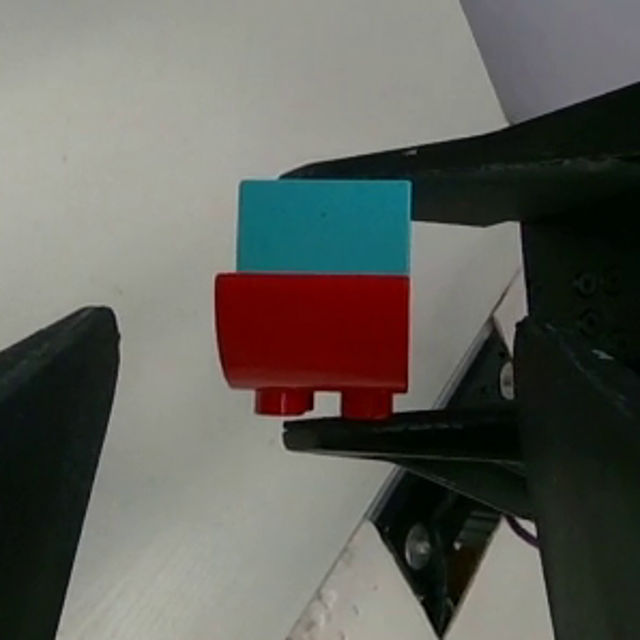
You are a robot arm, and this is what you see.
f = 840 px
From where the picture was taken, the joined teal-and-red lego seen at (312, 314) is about 5.7 inches away.
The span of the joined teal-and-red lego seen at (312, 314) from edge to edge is 1.3 inches.
